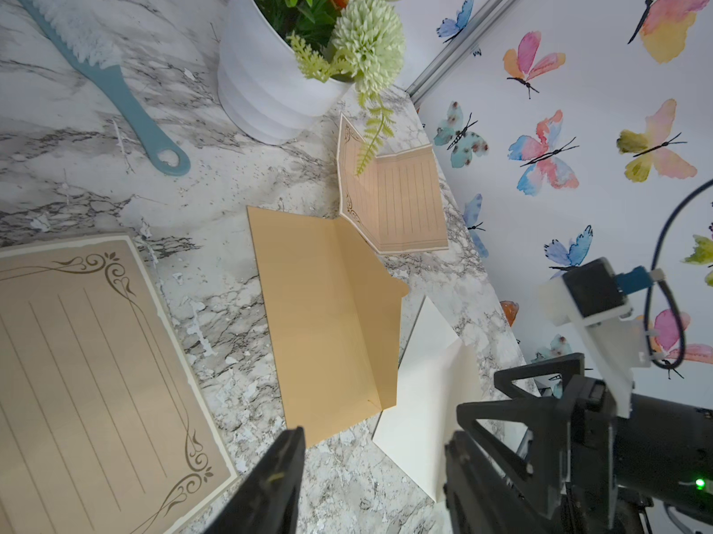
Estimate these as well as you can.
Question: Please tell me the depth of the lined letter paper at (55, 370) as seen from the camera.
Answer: 18.4 cm

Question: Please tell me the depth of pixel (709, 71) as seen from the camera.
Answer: 43.9 cm

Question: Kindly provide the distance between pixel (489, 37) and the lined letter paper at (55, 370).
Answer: 84.5 cm

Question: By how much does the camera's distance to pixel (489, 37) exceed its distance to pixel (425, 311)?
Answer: 20.1 cm

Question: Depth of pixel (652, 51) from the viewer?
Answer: 47.8 cm

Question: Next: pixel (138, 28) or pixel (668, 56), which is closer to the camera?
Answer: pixel (138, 28)

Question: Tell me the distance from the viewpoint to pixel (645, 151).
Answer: 49.9 cm

